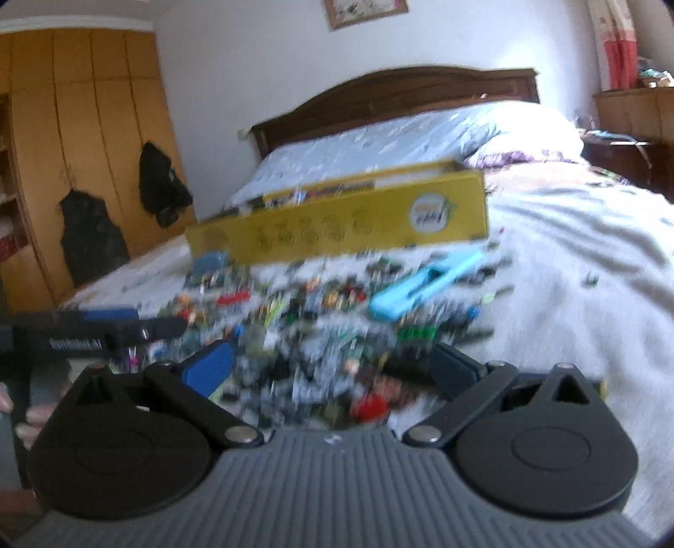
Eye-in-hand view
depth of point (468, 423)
That's 6.0 cm.
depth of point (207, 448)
That's 5.0 cm.
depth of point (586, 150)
That's 107.7 cm.
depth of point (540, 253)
That's 29.9 cm.
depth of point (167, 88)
That's 241.3 cm.
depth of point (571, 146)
That's 102.3 cm.
